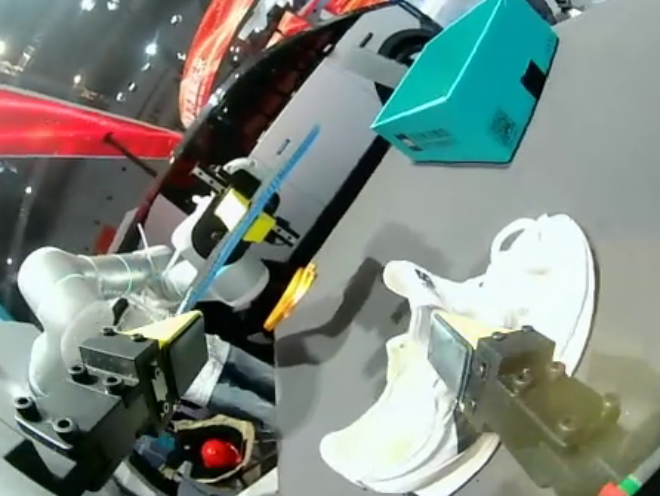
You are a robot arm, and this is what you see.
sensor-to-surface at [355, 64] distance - 81.5 centimetres.
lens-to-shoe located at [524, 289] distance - 20.6 centimetres.
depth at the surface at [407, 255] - 53.9 centimetres.
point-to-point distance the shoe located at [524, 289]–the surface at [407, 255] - 33.4 centimetres.
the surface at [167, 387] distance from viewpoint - 8.1 centimetres.
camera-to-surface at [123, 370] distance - 6.3 centimetres.
